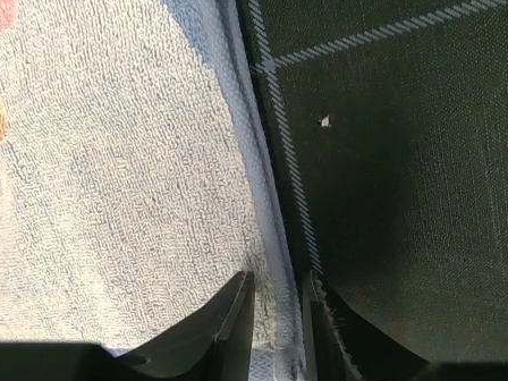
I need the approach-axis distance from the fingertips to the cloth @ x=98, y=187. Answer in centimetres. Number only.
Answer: 3.7
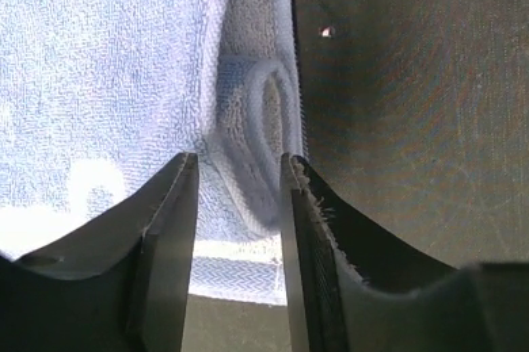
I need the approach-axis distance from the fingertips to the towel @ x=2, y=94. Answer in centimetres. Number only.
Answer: 4.6
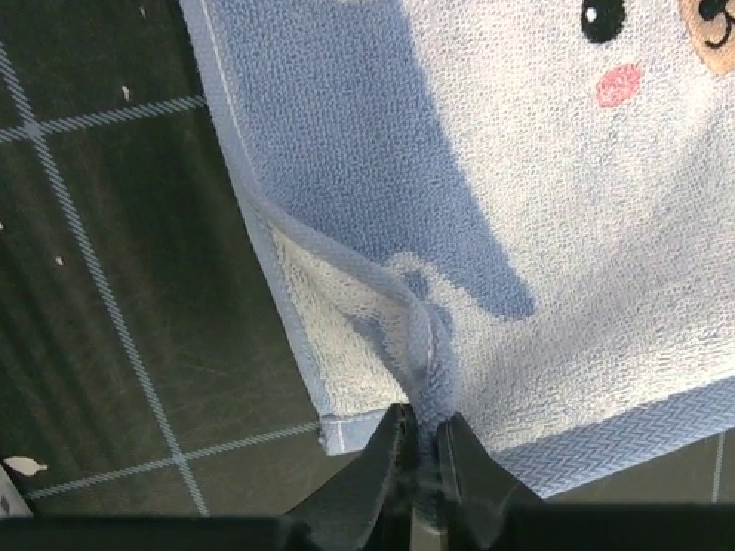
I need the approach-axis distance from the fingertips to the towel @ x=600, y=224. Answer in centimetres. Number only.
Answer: 6.5
